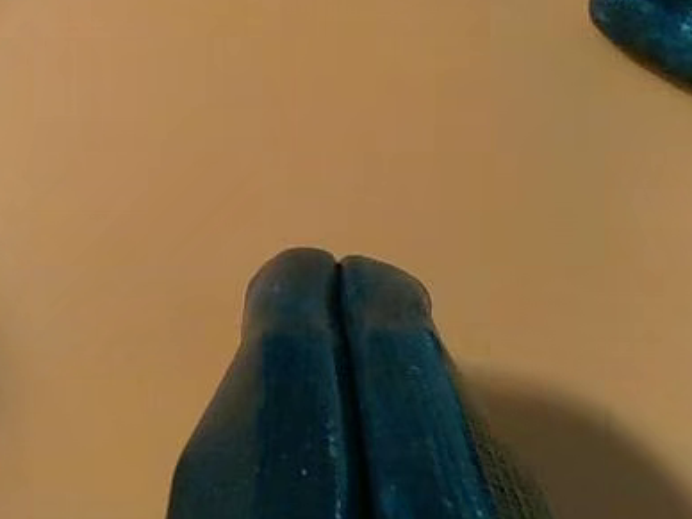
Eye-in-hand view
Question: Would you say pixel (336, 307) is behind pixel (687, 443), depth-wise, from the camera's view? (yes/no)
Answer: no

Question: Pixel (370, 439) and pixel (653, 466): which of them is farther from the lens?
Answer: pixel (653, 466)

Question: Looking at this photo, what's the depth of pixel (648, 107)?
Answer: 0.161 m

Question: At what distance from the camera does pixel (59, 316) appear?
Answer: 0.109 m

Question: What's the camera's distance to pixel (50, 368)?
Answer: 0.103 m

